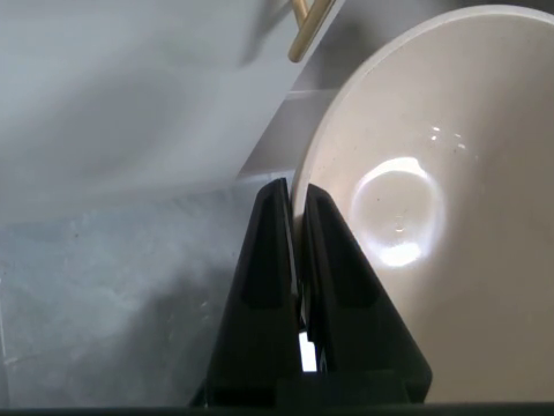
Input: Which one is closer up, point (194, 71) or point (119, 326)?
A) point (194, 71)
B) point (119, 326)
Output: A
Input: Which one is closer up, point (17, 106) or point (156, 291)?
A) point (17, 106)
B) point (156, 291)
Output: A
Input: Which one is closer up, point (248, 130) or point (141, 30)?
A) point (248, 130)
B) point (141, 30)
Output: B
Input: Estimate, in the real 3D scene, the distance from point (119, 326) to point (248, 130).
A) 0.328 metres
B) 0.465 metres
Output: B
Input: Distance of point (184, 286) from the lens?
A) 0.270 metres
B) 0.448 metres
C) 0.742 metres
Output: C
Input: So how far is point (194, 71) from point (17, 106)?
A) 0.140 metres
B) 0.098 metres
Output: A
